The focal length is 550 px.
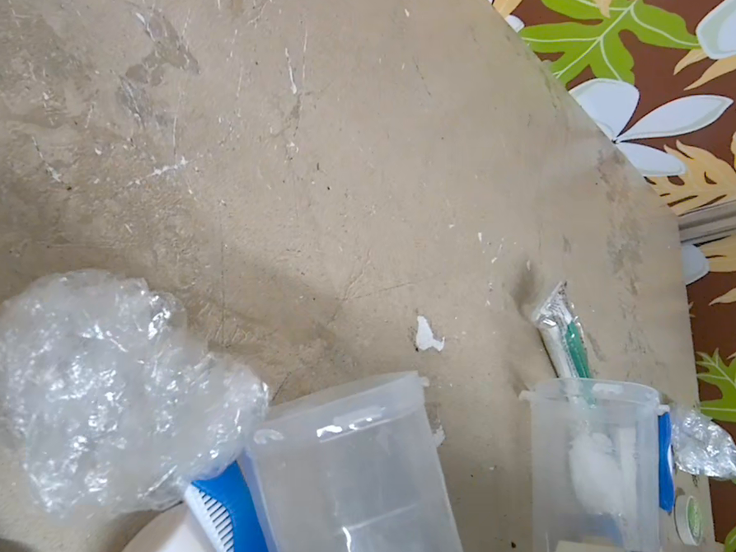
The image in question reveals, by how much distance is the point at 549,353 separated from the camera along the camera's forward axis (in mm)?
497

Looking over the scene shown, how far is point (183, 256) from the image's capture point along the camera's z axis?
0.799ft

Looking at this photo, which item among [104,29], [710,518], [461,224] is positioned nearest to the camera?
[104,29]

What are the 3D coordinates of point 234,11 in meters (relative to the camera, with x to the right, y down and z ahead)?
(-0.075, -0.135, 0.304)

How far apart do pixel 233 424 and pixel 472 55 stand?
0.413m

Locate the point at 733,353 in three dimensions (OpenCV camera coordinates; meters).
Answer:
(0.467, 0.101, 0.846)

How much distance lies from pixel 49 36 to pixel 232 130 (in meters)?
0.094

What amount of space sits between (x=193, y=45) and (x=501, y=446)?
0.316m

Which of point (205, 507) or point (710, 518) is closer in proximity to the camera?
point (205, 507)

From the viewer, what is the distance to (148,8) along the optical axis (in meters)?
0.260

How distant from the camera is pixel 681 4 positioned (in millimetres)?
607

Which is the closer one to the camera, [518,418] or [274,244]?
[274,244]

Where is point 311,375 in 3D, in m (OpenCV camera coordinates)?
(-0.031, 0.049, 0.289)

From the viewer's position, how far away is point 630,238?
2.337 ft

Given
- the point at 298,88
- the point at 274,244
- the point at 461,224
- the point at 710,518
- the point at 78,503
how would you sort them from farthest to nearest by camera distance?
the point at 710,518
the point at 461,224
the point at 298,88
the point at 274,244
the point at 78,503

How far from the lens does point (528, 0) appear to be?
59.8cm

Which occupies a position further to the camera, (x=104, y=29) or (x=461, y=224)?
(x=461, y=224)

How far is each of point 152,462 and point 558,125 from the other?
0.552 m

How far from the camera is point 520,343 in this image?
46.6cm

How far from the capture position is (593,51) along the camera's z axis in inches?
25.77

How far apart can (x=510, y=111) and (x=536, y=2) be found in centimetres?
12.9

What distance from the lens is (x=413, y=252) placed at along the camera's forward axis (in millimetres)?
383

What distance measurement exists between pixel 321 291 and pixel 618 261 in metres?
0.458
